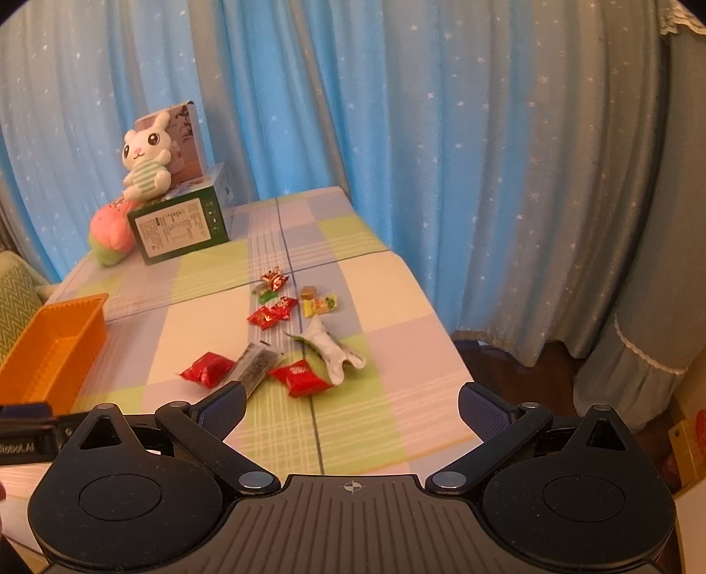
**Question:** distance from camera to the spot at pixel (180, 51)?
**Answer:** 633 mm

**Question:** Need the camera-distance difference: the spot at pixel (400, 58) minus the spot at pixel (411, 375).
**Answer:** 315 mm

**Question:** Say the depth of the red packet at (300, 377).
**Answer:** 324 mm

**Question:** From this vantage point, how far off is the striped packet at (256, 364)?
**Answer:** 352 mm

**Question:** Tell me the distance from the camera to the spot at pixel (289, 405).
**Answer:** 331 mm

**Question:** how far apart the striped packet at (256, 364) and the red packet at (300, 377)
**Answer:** 61 mm

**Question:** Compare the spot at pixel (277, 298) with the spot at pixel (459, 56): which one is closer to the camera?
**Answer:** The spot at pixel (277, 298)

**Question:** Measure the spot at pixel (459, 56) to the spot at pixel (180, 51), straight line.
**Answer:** 768 mm

